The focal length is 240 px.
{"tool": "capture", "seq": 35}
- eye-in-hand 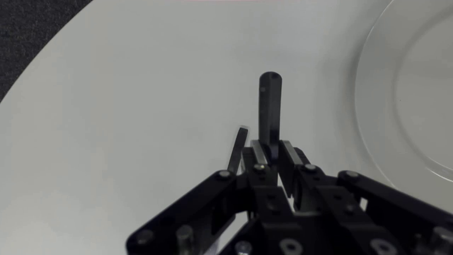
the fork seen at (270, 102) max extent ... 5.1 cm.
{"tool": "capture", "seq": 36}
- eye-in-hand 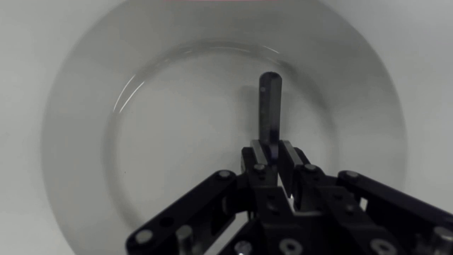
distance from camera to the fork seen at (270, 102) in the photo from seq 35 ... 16.5 cm.
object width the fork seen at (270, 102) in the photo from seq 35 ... 1.5 cm.
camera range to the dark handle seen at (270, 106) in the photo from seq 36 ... 16.6 cm.
